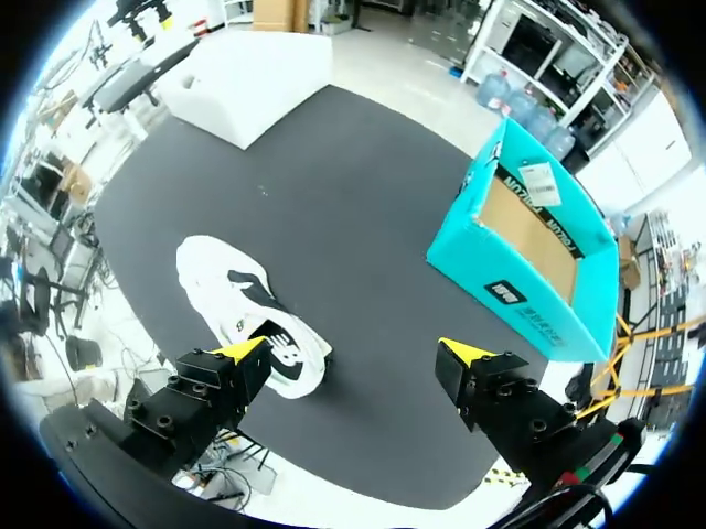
the spot at pixel column 438, row 121 range from camera (cm): 154.9
nearer to lens (the spot at pixel column 280, row 401 / the spot at pixel column 244, row 335): spot at pixel column 244, row 335
camera-to-spot at pixel column 268, row 255 distance (cm): 35.2
the spot at pixel column 351, row 430 distance from lens (cm): 28.9
depth of the spot at pixel column 224, row 419 (cm): 6.3
Euclidean the spot at pixel column 244, row 335–the spot at pixel column 438, row 121 (cm): 194.5
